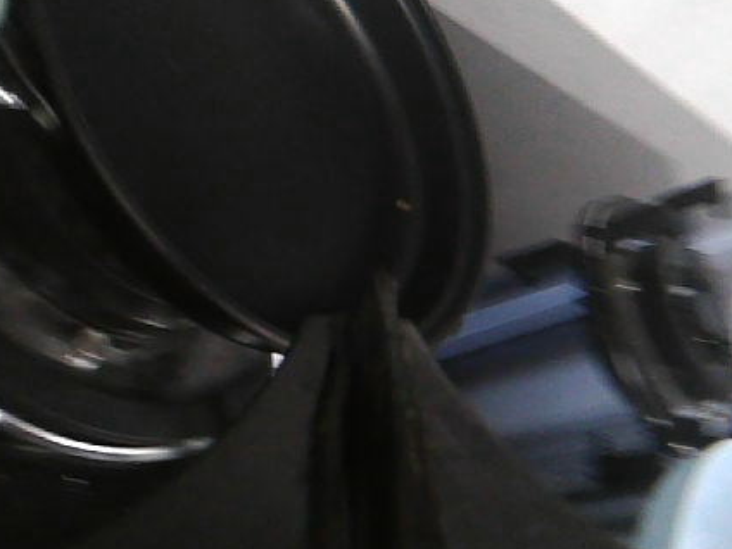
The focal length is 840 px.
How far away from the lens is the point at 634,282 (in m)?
0.526

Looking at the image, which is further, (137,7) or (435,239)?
(435,239)

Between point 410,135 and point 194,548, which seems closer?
point 194,548

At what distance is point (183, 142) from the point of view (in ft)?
0.763

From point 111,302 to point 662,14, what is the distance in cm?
63.9

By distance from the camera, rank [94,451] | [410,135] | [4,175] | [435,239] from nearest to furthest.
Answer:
[4,175] → [94,451] → [435,239] → [410,135]

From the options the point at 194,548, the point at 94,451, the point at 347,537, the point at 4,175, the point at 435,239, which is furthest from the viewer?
the point at 435,239

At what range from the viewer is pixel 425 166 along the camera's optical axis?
0.289 m

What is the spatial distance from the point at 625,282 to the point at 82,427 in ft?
1.223

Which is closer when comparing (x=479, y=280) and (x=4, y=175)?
(x=4, y=175)

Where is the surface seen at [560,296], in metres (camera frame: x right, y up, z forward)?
(0.106, -0.011, 0.468)

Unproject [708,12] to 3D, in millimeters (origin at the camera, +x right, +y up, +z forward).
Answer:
(306, 233, 739)

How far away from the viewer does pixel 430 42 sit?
29.8 centimetres

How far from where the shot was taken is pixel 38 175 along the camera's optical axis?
0.215 m

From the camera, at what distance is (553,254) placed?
18.75 inches

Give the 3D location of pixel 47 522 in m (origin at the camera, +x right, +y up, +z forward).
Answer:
(-0.084, -0.065, 0.232)

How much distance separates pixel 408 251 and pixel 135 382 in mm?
93

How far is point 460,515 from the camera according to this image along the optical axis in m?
0.073

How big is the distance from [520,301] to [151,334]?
0.758ft

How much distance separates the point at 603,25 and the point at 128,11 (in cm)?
58.8

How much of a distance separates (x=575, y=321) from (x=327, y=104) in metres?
0.243

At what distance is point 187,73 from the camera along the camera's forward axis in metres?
0.242

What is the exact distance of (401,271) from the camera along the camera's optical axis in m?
0.270
